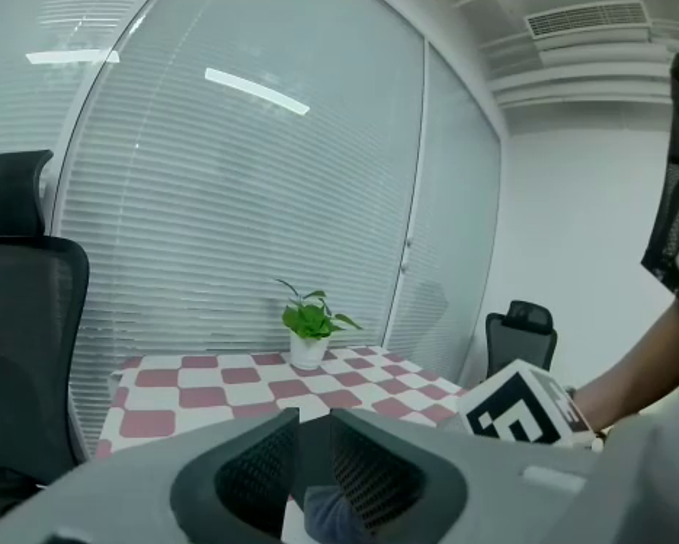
(1) I'm trying to figure out if point (495, 136) or point (473, 226) is closer to the camera. Which?
Solution: Point (473, 226)
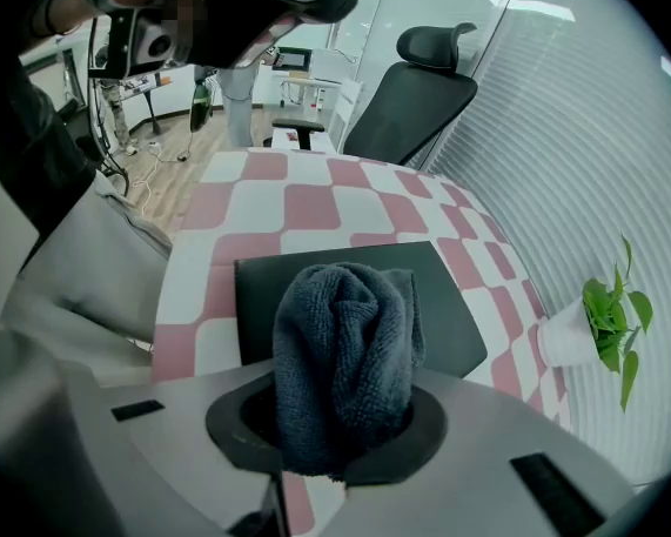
(2) I'm trying to figure out if the notebook at (457, 315) or the cloth at (343, 346) is closer to the camera. Which?
Solution: The cloth
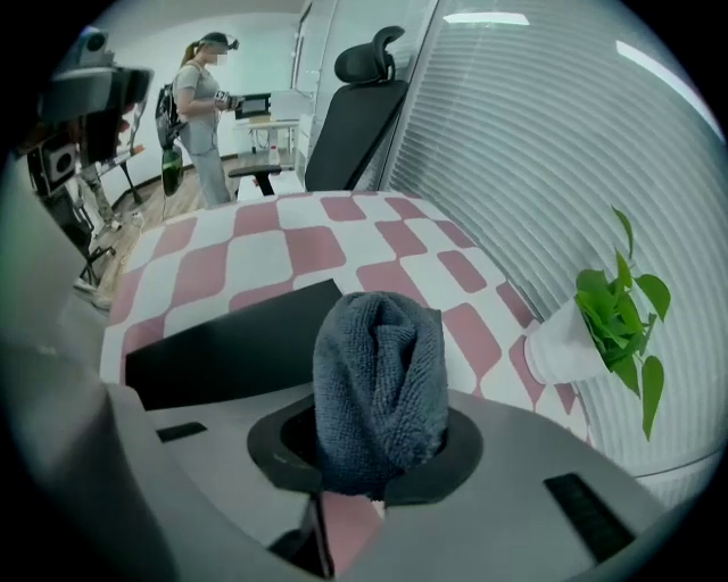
(3) I'm trying to figure out if point (329, 305) or point (476, 271) is closer to the camera. Which?
Solution: Point (329, 305)
